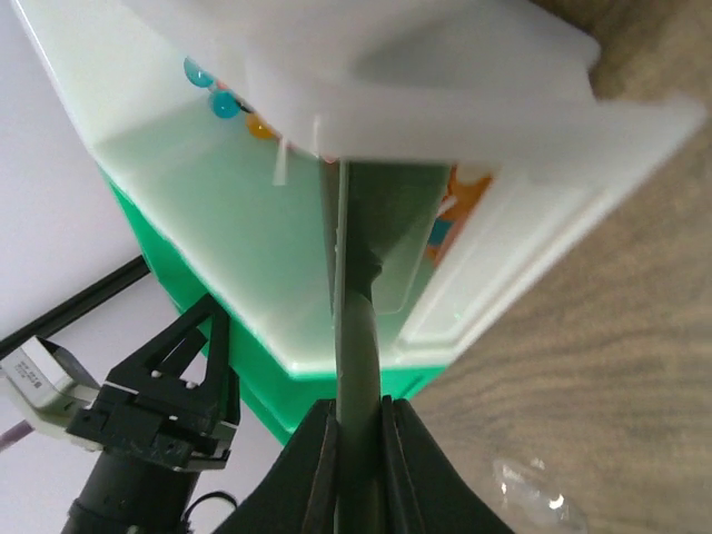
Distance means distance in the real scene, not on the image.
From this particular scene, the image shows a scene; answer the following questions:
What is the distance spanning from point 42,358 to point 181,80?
0.19 m

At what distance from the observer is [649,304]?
5.16 inches

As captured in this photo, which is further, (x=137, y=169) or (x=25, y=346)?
(x=25, y=346)

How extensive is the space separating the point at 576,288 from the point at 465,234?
2.55 inches

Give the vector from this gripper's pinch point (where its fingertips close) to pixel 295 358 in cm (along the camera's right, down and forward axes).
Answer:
(-2.3, -0.1, 6.3)

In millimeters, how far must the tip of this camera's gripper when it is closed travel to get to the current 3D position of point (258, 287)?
89

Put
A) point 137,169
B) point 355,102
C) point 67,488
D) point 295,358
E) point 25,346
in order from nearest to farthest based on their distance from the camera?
point 355,102 → point 295,358 → point 137,169 → point 25,346 → point 67,488

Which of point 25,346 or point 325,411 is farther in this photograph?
point 25,346

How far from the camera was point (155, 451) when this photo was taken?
220 mm

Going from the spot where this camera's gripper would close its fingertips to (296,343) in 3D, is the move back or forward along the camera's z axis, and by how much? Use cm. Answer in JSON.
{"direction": "forward", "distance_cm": 6.5}

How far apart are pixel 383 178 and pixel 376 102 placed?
0.02 metres

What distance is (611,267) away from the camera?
0.436 feet

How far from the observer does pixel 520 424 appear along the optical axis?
22.7cm

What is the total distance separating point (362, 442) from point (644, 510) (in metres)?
0.19

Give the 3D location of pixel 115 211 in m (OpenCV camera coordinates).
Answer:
(-0.339, -0.078, 0.612)

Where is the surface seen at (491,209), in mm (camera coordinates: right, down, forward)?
(31, -13, 99)

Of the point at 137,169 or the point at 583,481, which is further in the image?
the point at 583,481

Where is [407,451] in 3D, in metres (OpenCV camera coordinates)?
(0.008, 0.029, 0.067)

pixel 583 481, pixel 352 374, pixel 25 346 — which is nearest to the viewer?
pixel 352 374

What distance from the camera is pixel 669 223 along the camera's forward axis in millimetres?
113

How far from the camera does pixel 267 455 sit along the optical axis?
74.1 cm

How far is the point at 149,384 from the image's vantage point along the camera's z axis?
9.63 inches

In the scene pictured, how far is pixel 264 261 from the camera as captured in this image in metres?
0.18

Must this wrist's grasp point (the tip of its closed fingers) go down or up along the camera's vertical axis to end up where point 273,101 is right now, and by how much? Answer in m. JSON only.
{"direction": "up", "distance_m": 0.061}

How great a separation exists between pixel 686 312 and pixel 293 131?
12.5 centimetres

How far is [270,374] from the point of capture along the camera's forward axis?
268 mm

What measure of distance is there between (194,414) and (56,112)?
354mm
